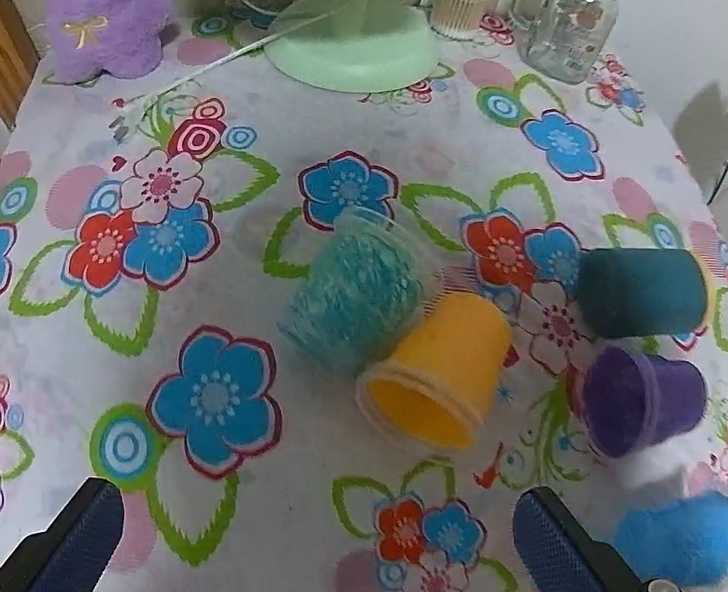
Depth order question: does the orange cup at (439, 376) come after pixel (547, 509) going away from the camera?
yes
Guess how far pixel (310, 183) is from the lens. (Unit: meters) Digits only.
0.360
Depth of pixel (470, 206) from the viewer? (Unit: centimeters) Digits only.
36.5
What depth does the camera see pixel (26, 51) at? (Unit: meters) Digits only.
0.395
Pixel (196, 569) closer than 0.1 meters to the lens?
no
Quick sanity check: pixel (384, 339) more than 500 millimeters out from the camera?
no
